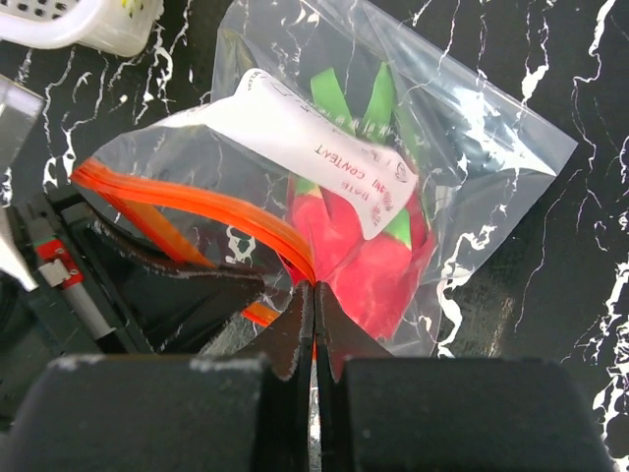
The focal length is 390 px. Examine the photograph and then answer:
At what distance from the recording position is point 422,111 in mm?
295

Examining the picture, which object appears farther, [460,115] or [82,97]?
[82,97]

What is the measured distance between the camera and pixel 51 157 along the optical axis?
318mm

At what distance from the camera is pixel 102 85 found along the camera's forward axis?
314 millimetres

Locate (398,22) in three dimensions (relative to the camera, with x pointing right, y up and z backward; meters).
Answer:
(0.062, 0.169, -0.296)

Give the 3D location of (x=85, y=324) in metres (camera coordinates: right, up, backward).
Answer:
(-0.094, -0.034, -0.153)

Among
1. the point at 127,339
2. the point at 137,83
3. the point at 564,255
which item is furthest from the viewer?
the point at 137,83

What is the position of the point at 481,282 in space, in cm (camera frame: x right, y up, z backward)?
(12.4, -3.2, -29.2)

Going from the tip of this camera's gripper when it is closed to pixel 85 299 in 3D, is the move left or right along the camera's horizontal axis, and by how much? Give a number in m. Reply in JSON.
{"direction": "left", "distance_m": 0.090}

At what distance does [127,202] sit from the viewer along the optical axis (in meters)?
0.171

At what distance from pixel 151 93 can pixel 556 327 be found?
367 mm

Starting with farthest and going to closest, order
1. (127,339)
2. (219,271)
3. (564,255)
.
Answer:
(564,255), (219,271), (127,339)

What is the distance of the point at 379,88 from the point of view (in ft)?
0.976

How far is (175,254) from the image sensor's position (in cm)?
20.7

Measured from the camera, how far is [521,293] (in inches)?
11.42

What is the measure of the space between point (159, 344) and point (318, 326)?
0.423 feet

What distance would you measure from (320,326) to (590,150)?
0.291 meters

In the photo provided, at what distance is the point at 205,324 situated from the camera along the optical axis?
0.217 metres

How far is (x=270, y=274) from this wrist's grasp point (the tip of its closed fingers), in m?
0.154

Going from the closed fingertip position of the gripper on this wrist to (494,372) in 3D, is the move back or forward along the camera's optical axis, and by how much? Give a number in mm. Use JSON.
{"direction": "back", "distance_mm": 116}

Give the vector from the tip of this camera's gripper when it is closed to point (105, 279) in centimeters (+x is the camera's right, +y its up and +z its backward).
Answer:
(-8.7, 0.3, -1.0)

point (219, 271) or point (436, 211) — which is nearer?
point (219, 271)

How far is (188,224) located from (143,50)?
0.486 ft

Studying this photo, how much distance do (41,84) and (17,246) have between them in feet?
0.836

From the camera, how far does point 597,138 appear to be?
0.936 ft

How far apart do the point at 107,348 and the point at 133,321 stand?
0.015 m

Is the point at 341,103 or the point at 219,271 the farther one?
the point at 341,103
